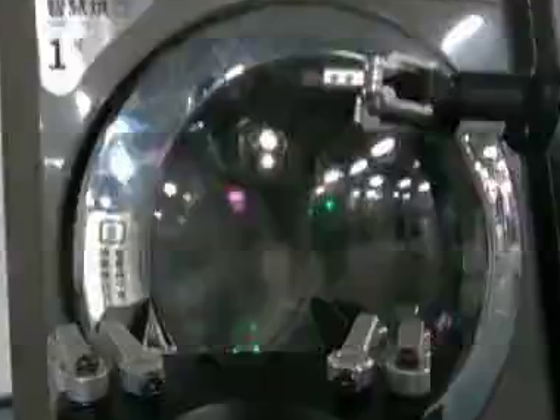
Query: Identify the one closer to the camera: point (556, 22) or point (171, 78).
Options: point (171, 78) | point (556, 22)
Result: point (171, 78)
Query: Depth estimate for point (292, 49), please.
Options: 26 cm | 12 cm | 5 cm | 57 cm
Result: 57 cm
Query: the camera and point (56, 299) more than 20 cm apart?
Options: No | Yes
Result: Yes
Query: Estimate depth: point (308, 75).
Options: 57 cm | 99 cm
Result: 57 cm
Query: How far is point (84, 140) from me, looking through this camera?
Options: 30 cm | 48 cm
Result: 48 cm
Query: need distance point (292, 49) to point (84, 140)
Options: 49 cm | 26 cm | 14 cm | 7 cm
Result: 26 cm
Query: How far does point (308, 75) sit from point (34, 274)?
Options: 37 cm | 19 cm
Result: 37 cm
Query: please estimate depth for point (34, 274)
Options: 46 cm | 24 cm | 89 cm | 170 cm
Result: 46 cm
